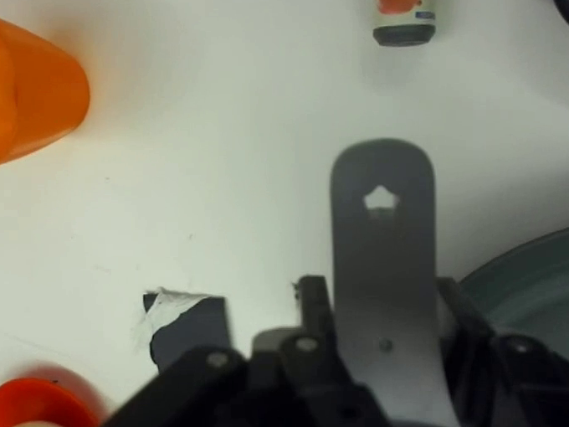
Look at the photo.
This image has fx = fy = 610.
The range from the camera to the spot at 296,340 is 0.13 metres.
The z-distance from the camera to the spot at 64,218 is 0.37 metres.
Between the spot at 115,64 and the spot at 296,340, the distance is 0.26 metres.
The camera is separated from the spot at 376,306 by 0.14 metres.
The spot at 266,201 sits 0.33 metres from the camera.
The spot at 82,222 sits 0.37 metres from the camera.
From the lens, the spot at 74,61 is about 0.34 metres away.
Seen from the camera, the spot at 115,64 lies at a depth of 0.34 metres.
